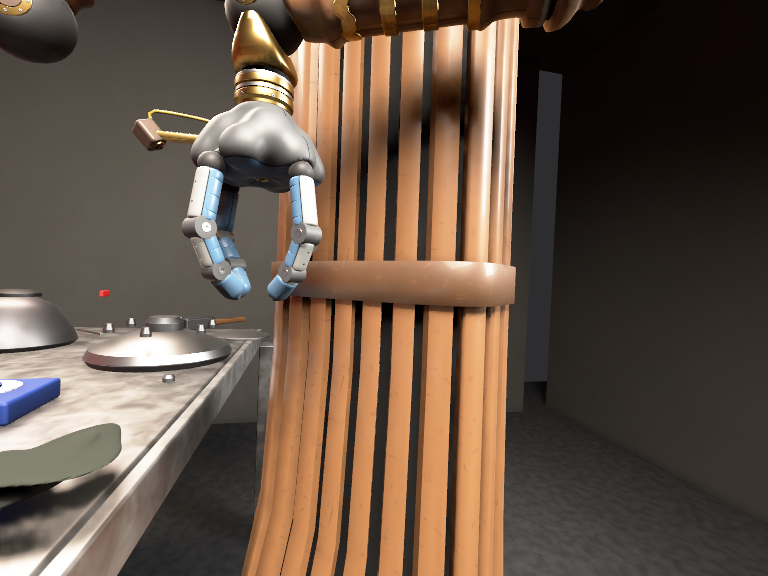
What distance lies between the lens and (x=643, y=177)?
8.102 ft

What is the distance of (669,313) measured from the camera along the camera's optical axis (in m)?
2.260

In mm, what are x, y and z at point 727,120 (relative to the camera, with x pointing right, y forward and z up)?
(1854, 1987, 904)

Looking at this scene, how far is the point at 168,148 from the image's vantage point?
100.19 inches

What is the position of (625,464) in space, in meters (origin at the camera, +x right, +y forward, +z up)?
(1.506, 2.295, -1.101)

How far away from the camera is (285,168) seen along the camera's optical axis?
35.2 centimetres

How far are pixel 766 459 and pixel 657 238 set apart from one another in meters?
1.286

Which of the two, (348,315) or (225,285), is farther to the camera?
(348,315)

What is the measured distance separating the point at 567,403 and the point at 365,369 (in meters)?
3.168

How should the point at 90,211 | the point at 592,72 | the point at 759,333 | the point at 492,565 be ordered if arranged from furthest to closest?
the point at 592,72 > the point at 90,211 > the point at 759,333 > the point at 492,565

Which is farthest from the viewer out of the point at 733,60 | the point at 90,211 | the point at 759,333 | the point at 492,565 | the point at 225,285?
the point at 90,211

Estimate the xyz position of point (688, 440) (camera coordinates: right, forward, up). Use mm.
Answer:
(1757, 2123, -880)

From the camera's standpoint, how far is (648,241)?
241.6 cm

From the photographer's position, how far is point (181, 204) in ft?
8.437

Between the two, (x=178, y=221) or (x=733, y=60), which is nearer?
(x=733, y=60)

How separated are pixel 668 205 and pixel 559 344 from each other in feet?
4.538

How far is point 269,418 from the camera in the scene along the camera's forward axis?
577 mm

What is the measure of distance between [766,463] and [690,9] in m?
2.548

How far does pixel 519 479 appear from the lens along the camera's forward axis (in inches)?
81.23

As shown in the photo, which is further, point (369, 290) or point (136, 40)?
point (136, 40)

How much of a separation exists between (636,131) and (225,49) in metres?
2.927

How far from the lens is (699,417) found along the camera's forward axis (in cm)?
207.0

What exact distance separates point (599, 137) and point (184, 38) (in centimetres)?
311.9
